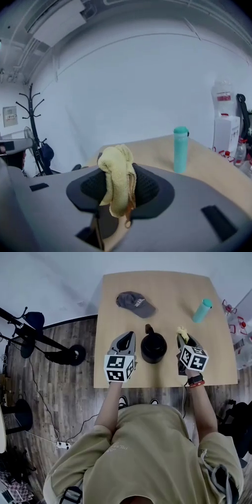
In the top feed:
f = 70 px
Between pixel (143, 140) and the cloth at pixel (117, 180), the one that lies farther from the camera is pixel (143, 140).
Pixel (167, 146) and the cloth at pixel (117, 180) sit about 0.640 meters from each other.
From where the picture was taken, pixel (119, 99) is about 0.883 meters away.
Comparing how far pixel (185, 161) and pixel (94, 144) are from the camera, the nearer is pixel (185, 161).
From the look of it, pixel (167, 146) is 0.595 meters from the camera.
In the comparison between pixel (84, 110) and pixel (148, 96), the closer to the camera is pixel (148, 96).
In the real scene, pixel (185, 161) and pixel (94, 144) are separated by 1.069 meters, point to point.
